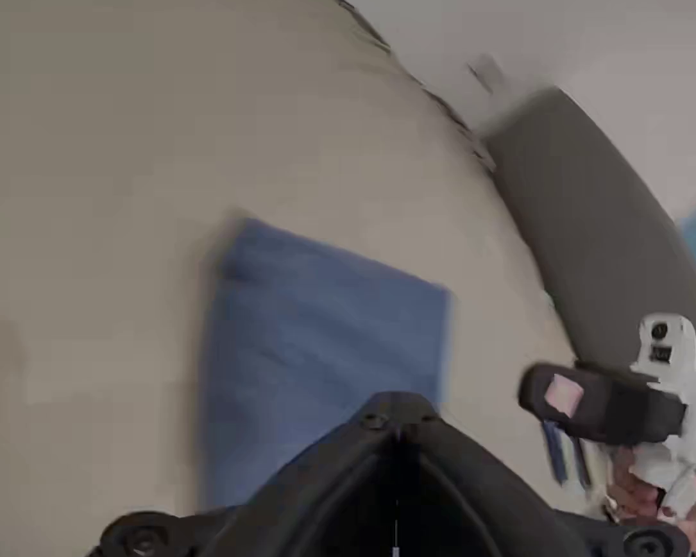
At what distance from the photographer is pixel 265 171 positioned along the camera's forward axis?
35.0cm

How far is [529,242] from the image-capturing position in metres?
1.21

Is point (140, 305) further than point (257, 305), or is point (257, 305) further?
point (257, 305)

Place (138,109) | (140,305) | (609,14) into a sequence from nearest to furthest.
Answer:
1. (140,305)
2. (138,109)
3. (609,14)

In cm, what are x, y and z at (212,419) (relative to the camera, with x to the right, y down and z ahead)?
(-8.3, 8.5, 20.2)

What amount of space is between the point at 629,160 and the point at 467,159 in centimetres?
67.1

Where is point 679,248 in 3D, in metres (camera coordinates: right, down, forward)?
(0.995, -0.063, 0.794)

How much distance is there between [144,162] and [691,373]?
443mm

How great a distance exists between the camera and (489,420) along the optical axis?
17.57 inches

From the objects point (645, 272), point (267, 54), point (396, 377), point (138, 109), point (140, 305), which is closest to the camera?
point (140, 305)

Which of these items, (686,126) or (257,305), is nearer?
(257,305)

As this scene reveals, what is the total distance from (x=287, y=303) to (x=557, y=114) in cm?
154.1

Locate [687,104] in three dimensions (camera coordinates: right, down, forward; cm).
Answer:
(134.6, -67.3, 90.3)

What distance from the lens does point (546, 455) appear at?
52.8cm

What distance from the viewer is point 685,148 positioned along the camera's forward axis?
905 millimetres

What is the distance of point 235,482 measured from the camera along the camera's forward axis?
19.1cm

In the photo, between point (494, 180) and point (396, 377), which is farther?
point (494, 180)

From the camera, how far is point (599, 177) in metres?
1.06

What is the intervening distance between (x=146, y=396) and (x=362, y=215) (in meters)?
0.34

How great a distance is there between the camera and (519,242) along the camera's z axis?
121.0cm

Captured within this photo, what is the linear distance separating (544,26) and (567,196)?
28.60 inches

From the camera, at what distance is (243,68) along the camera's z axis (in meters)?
0.40

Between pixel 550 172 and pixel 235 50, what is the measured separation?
1.25 meters
